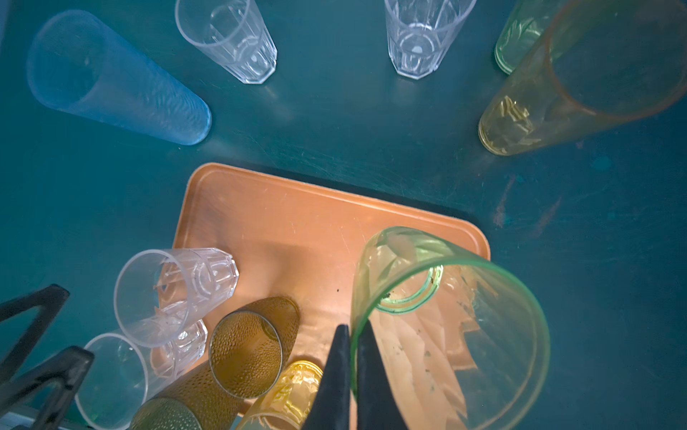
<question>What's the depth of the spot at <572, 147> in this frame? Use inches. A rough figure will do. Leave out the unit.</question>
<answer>11</answer>
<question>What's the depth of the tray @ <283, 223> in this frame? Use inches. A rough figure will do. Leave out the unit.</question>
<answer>12</answer>
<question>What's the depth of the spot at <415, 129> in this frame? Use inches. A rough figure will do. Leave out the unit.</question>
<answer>12</answer>
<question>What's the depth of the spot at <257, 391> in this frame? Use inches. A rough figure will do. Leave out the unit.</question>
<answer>9</answer>
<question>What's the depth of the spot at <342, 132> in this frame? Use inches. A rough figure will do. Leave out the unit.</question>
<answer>12</answer>
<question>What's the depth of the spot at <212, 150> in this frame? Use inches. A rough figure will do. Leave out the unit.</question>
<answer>13</answer>
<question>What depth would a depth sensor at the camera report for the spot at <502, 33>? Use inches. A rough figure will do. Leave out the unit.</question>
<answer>11</answer>
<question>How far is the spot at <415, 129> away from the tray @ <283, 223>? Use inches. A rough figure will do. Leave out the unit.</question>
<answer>8</answer>
